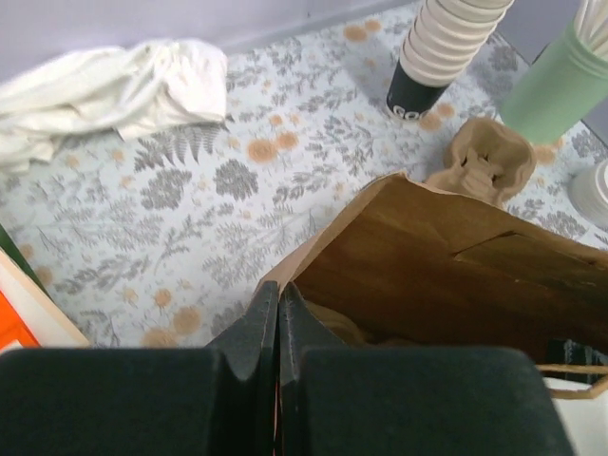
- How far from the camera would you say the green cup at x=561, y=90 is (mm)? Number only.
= 564
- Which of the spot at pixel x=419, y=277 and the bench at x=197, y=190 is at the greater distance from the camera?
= bench at x=197, y=190
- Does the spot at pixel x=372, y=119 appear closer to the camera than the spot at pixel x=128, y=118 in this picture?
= No.
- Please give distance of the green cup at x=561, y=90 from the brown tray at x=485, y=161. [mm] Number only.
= 134
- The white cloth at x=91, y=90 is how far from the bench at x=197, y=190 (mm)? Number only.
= 184
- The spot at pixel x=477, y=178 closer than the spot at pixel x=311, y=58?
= Yes.
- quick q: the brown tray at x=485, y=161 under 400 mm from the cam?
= No.
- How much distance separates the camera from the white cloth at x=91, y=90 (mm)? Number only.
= 509
